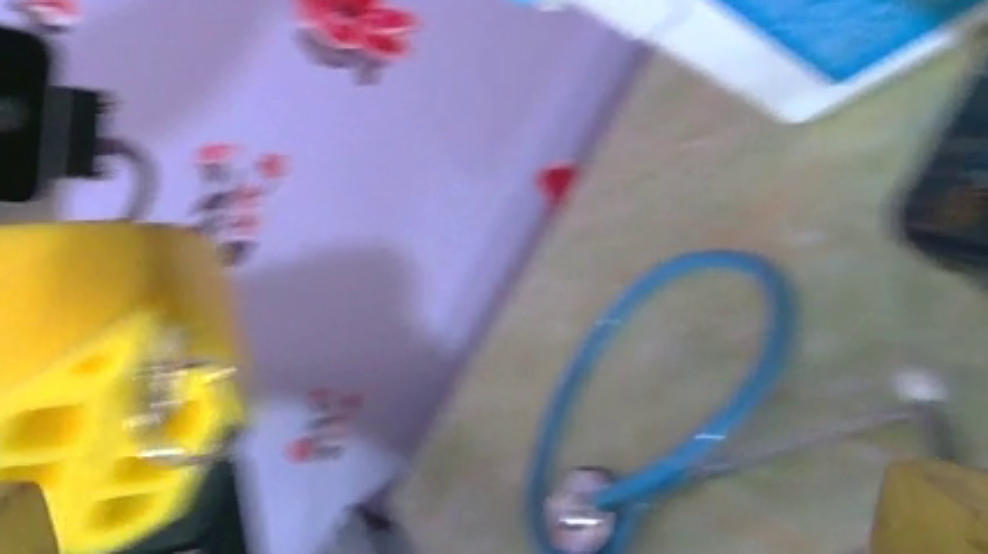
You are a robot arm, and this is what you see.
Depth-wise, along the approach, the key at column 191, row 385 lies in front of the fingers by 41 millimetres.
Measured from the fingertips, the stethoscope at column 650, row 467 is 338 millimetres away.
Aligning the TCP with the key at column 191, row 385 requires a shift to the left.
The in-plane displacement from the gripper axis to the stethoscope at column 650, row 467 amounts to 90 millimetres to the right and 221 millimetres down.
